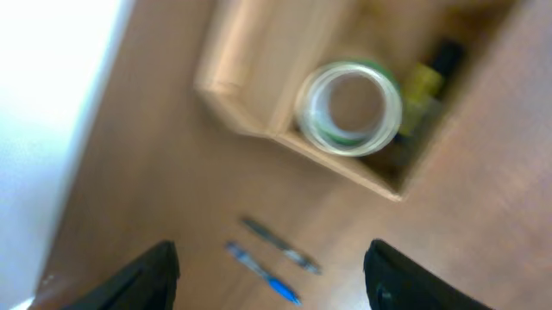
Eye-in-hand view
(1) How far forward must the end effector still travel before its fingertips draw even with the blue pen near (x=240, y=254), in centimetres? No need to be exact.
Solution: 27 centimetres.
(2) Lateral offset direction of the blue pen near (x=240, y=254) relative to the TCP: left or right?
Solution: Left.
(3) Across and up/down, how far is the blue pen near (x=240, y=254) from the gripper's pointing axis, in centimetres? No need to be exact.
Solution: 6 centimetres to the left, 27 centimetres down.
